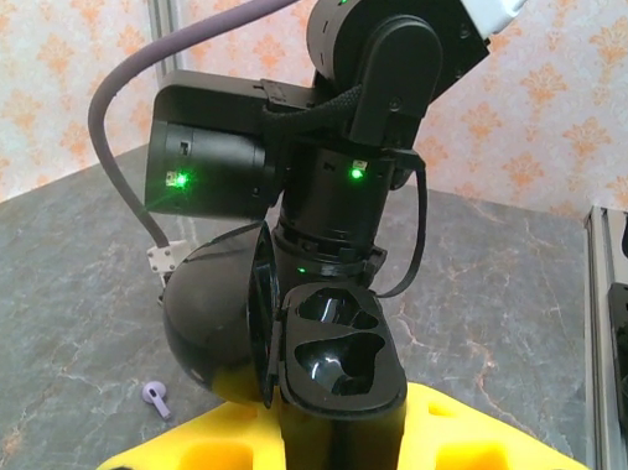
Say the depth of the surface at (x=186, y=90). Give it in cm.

21.7cm

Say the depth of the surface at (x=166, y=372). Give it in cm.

39.1cm

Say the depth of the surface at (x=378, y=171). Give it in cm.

24.6cm

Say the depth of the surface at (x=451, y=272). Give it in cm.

52.2cm

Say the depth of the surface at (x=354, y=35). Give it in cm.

20.3cm

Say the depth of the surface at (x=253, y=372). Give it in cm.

6.7cm

